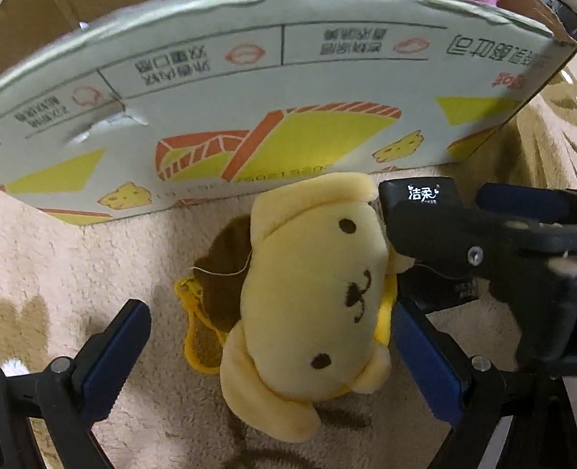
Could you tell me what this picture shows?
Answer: A pale yellow plush animal lies on a beige and brown soft surface beside a white printed box and a small black box, with dark gripper parts at the edges.
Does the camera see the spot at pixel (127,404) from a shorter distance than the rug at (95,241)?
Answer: Yes
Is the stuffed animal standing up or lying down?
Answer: Lying down
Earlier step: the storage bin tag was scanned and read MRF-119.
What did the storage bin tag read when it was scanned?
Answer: The storage bin tag read MRF-119.
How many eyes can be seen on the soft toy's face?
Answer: Two
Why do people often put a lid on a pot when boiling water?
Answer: A lid traps heat, so the water boils faster.
